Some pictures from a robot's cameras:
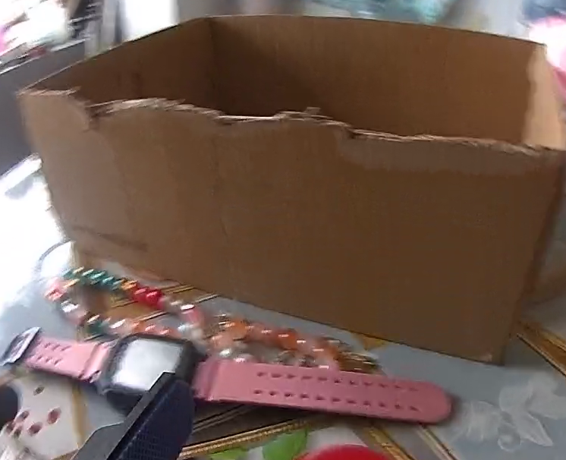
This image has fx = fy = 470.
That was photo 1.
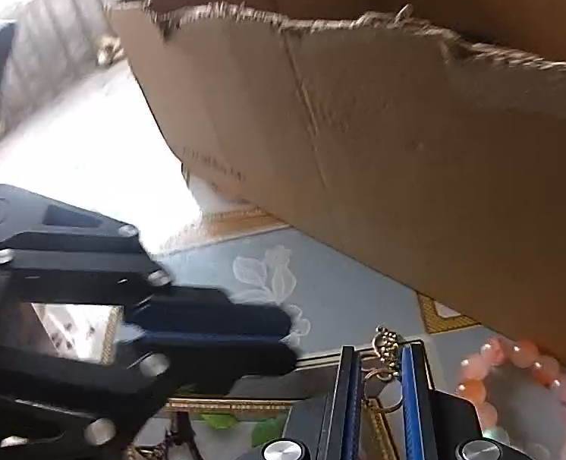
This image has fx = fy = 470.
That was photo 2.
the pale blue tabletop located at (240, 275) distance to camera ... 24.9 centimetres
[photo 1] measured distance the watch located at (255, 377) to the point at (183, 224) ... 8.3 centimetres
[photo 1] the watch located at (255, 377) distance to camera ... 18.5 centimetres
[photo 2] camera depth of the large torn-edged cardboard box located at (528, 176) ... 11.7 centimetres
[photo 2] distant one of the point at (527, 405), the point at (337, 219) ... the point at (337, 219)
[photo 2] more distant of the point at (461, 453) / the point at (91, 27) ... the point at (91, 27)
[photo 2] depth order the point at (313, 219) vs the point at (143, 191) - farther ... the point at (143, 191)
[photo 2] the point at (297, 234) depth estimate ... 25.7 centimetres
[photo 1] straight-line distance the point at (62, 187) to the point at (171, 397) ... 19.6 centimetres
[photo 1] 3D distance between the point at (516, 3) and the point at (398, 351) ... 227.9 centimetres
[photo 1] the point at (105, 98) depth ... 30.8 centimetres
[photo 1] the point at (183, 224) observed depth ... 22.6 centimetres
